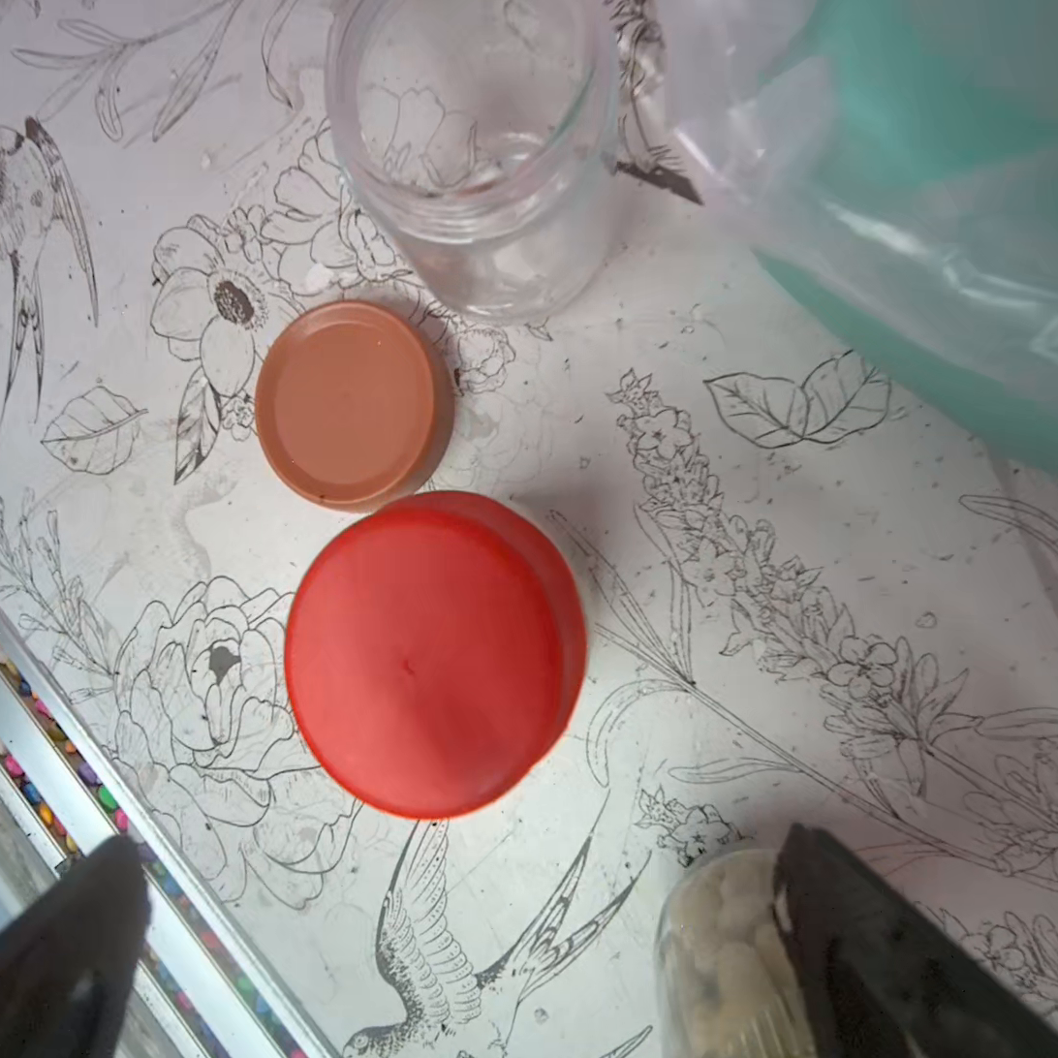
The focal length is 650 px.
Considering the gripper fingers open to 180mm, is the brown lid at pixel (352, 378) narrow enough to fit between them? Yep
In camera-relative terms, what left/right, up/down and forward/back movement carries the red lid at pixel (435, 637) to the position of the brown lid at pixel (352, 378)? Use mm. 39mm to the left / 75mm up / 127mm forward
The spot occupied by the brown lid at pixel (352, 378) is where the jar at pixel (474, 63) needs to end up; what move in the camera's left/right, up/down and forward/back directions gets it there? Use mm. 49mm to the left / 69mm down / 82mm forward
